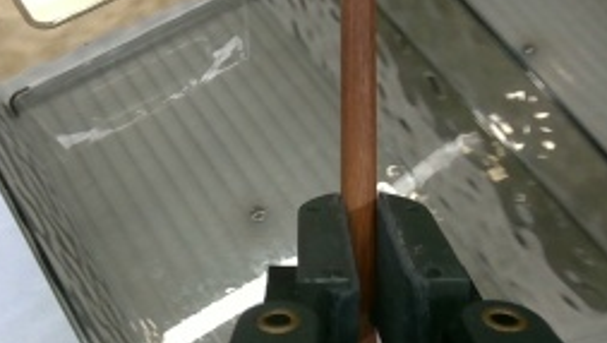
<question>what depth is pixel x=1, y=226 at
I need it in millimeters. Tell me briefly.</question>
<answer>The depth of pixel x=1, y=226 is 247 mm.</answer>
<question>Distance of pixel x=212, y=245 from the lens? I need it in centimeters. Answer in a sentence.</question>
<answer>The estimated depth of pixel x=212, y=245 from the camera is 24.3 cm.</answer>
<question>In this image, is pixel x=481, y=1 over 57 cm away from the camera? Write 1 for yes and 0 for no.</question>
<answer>0</answer>
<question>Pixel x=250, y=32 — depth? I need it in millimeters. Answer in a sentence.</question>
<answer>From the viewpoint of this photo, pixel x=250, y=32 is 299 mm away.</answer>
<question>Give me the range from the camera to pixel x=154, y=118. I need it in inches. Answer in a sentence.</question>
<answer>In this image, the depth of pixel x=154, y=118 is roughly 10.7 in.</answer>
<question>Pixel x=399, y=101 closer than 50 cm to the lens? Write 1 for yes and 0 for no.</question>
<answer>1</answer>
